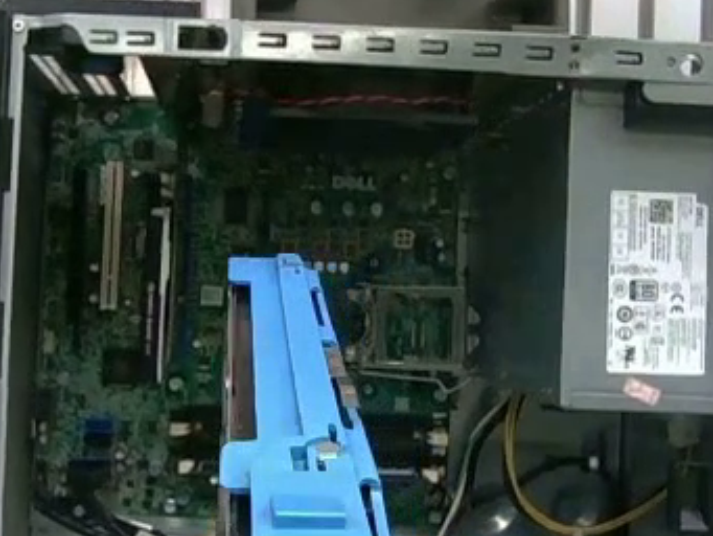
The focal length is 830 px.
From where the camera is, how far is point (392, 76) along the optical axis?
0.35m

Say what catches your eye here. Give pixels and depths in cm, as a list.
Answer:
- blue rail (306, 463): 15.0 cm
- grey power supply (653, 285): 37.2 cm
- motherboard (245, 231): 48.5 cm

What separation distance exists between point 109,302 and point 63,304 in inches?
1.18

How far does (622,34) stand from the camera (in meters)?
0.54

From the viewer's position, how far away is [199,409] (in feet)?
1.55

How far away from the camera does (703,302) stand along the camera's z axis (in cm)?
37.5

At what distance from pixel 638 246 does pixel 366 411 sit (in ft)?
0.62

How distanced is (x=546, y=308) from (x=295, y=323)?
20.0cm

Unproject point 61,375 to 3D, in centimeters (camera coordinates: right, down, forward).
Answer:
(-17.1, 6.3, 46.6)

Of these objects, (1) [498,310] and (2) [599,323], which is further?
(1) [498,310]

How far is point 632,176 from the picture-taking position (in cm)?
37.2

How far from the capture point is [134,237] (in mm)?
469

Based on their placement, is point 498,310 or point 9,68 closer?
point 9,68

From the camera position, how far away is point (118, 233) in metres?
0.46

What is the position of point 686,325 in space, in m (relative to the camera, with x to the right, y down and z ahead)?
(0.139, 0.024, 0.374)

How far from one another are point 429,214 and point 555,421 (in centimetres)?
14.7

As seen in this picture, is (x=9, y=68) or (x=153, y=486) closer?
(x=9, y=68)

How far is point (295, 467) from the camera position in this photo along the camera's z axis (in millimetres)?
149
